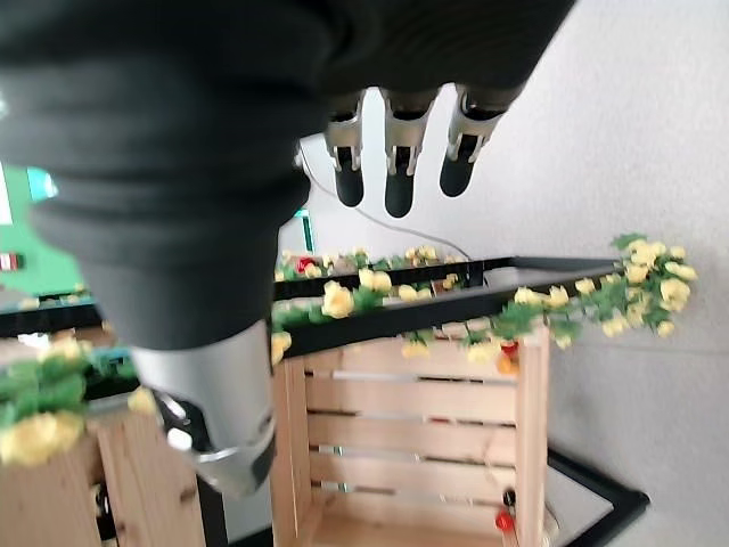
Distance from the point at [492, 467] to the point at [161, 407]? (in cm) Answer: 64
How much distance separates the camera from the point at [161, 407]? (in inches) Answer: 3
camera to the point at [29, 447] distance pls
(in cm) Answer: 20
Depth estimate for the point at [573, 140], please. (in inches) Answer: 31
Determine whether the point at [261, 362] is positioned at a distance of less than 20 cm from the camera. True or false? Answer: true
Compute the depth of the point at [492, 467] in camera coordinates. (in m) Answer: 0.59
